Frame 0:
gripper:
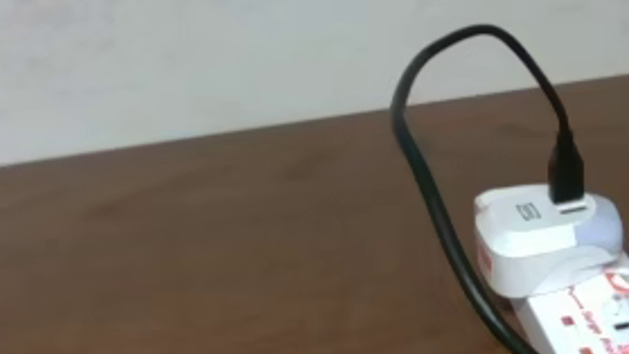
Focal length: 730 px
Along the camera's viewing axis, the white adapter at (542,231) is 12.8 inches out.
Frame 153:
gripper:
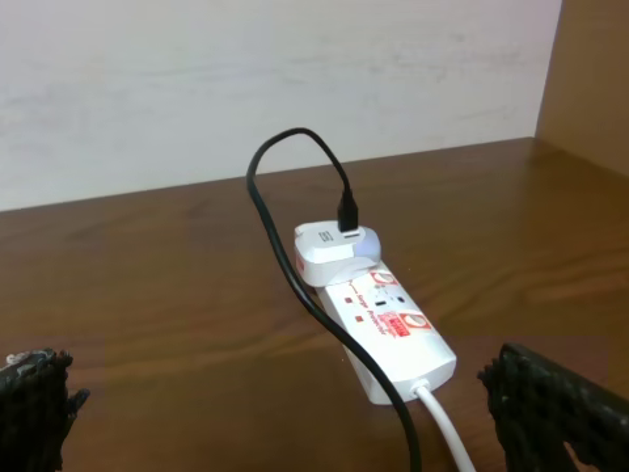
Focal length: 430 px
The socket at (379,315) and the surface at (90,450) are 8.5 inches apart.
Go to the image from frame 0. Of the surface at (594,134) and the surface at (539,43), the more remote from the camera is the surface at (539,43).
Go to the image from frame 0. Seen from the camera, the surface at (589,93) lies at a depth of 23.0 inches.
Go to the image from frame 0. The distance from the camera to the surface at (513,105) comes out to 23.0 inches.
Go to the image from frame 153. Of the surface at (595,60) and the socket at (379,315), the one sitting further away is the surface at (595,60).
